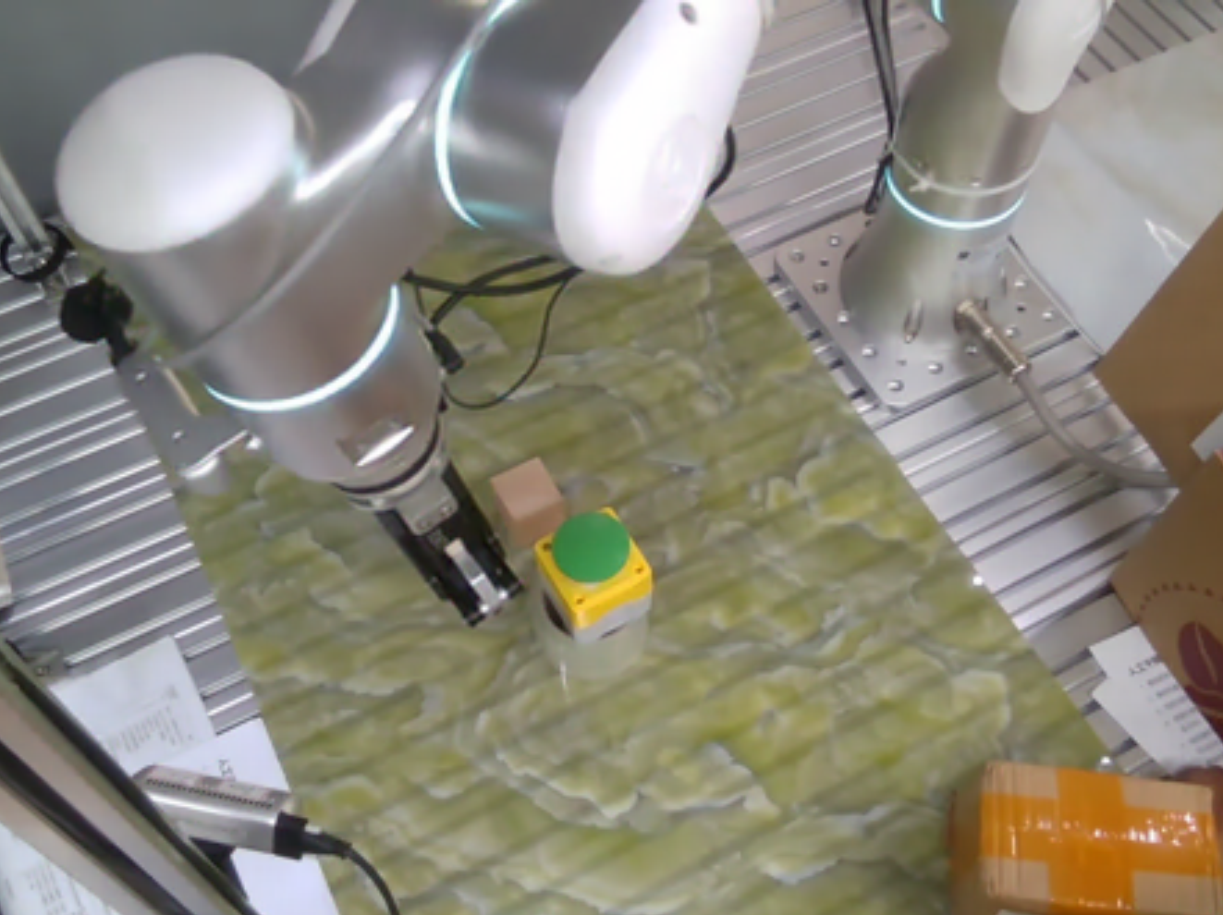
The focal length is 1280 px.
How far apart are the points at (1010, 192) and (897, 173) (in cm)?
9.8
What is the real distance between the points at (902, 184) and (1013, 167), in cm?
9.7
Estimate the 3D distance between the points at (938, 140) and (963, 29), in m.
0.11
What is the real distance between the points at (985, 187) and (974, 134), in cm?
6.0
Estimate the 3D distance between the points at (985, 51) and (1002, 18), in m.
0.04
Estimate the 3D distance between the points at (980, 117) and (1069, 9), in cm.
11.6
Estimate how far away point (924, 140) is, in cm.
105.9
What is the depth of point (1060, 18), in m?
0.91
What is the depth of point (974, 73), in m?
0.98
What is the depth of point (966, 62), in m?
0.98
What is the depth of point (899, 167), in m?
1.11
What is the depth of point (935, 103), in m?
1.03
